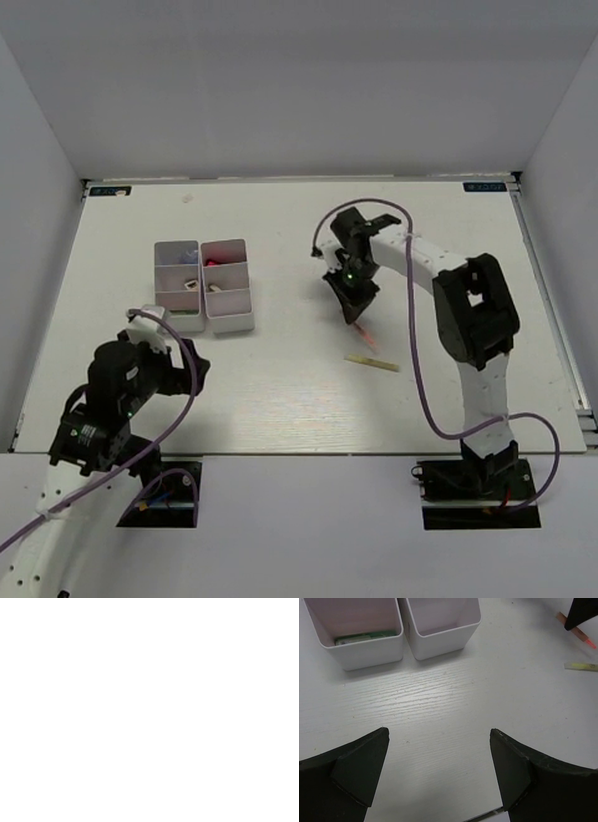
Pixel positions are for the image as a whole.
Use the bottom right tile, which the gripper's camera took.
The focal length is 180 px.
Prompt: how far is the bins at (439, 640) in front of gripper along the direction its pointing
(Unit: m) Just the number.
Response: 0.151

